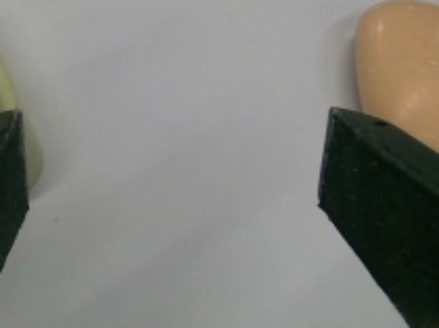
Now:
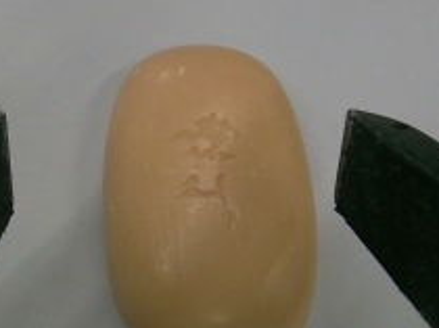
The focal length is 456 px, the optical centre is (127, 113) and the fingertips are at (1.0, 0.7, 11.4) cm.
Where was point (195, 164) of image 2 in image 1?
[427, 51]
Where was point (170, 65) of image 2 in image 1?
[401, 3]
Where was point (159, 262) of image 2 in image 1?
[411, 100]
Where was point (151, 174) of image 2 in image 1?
[399, 53]
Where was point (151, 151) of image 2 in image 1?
[397, 43]
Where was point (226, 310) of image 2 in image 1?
out of view
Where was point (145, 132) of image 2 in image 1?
[390, 34]
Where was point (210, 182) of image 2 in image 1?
[438, 62]
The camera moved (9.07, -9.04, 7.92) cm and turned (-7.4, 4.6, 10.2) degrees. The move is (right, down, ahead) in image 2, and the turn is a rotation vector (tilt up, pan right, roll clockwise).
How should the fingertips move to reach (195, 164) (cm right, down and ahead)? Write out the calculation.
Match in image 1: (427, 51)
Lens distortion: small
Without the rotation = (427, 51) rotated by (7.4, -4.6, -10.2) degrees = (366, -55)
Parallax in y = -55 - 164 = -219 px
Pixels from centre = -55 - 113 = -168 px
Depth = (focal length * move down - pixels from centre * move ahead) / parallax = (456 * (-9.04) - (-168) * 7.92) / (-219) = (-4122.24 - (-1330.56)) / (-219) = -2791.68 / (-219) = 12.7 cm
Right of the camera = (x - centre x) * depth / focal length = (195 - 127) * 12.7 / 456 = 1.9 cm
Down from the camera = (y - centre y) * depth / focal length = (164 - 113) * 12.7 / 456 = 1.4 cm
Offset = (right, down, depth) - fingertips = (1.9, 1.4, 12.7) - (1.0, 0.7, 11.4) = (0.9, 0.7, 1.3) cm
If I closed now, would that point be between the fingertips? maybe
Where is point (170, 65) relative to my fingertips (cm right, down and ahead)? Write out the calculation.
Match in image 1: (401, 3)
Lens distortion: small
Without the rotation = (401, 3) rotated by (7.4, -4.6, -10.2) degrees = (336, -100)
Parallax in x = 336 - 170 = 166 px
Pixels from centre = 336 - 127 = 209 px
Depth = (focal length * move right - pixels from centre * move ahead) / parallax = (456 * 9.07 - 209 * 7.92) / 166 = (4135.92 - 1655.28) / 166 = 2480.64 / 166 = 14.9 cm
Right of the camera = (x - centre x) * depth / focal length = (170 - 127) * 14.9 / 456 = 1.4 cm
Down from the camera = (y - centre y) * depth / focal length = (65 - 113) * 14.9 / 456 = -1.6 cm
Offset = (right, down, depth) - fingertips = (1.4, -1.6, 14.9) - (1.0, 0.7, 11.4) = (0.4, -2.3, 3.5) cm
If I closed now, would that point be between the fingertips? no
